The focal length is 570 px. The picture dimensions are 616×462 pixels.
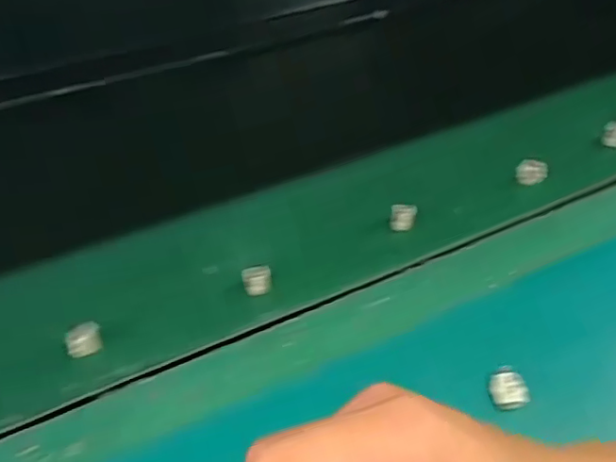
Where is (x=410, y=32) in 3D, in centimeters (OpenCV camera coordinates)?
(24.0, -46.3, 131.1)

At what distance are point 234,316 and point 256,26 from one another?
1139 millimetres

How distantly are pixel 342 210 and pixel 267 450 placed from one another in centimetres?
46.4

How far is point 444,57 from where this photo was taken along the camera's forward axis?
1.32m

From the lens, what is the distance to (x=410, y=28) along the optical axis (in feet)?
4.29

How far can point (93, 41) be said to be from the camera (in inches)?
49.30

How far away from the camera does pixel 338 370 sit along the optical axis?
473 millimetres

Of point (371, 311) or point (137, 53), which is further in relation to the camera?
point (137, 53)

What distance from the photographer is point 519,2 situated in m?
1.17

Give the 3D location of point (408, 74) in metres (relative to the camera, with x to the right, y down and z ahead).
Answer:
(0.231, -0.357, 1.285)

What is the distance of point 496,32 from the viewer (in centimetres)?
121.7

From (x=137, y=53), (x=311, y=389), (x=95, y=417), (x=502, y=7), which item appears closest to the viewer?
(x=95, y=417)

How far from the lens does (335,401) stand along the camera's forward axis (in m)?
0.47

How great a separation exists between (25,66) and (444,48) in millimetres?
907

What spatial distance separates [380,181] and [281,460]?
487mm

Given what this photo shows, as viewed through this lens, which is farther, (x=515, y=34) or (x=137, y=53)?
(x=137, y=53)

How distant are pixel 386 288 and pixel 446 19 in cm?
99.0

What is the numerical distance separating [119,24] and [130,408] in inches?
43.40

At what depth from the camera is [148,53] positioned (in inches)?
52.53

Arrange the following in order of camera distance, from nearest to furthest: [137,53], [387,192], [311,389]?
[311,389] < [387,192] < [137,53]

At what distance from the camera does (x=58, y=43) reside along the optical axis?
120.5 centimetres

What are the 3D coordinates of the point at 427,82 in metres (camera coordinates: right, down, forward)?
(0.285, -0.352, 1.332)

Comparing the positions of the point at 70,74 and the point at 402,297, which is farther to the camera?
the point at 70,74
